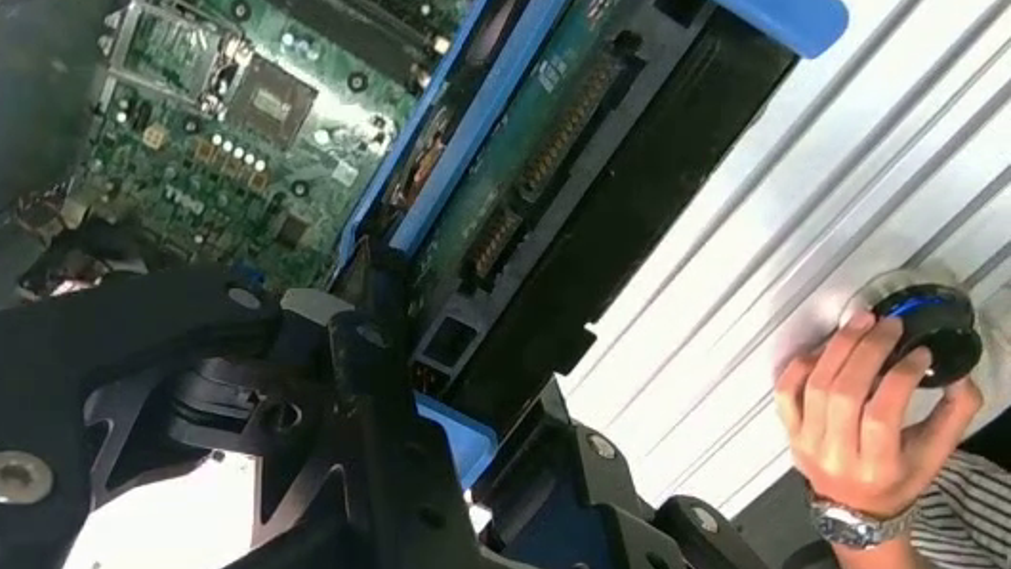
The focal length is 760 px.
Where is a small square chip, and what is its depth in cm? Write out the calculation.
Pixel: (271, 102)
Edge pixels: (239, 86), (304, 118)
Span in pixels = √((304 - 239)² + (118 - 86)²) = 72 px
True span ≈ 4.2 cm
Distance = focal length · true span / span in pixels = 760 · 4.2 / 72 = 44.3 cm
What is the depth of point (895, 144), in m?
0.435
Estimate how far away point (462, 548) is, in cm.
8.2
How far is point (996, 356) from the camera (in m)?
0.512
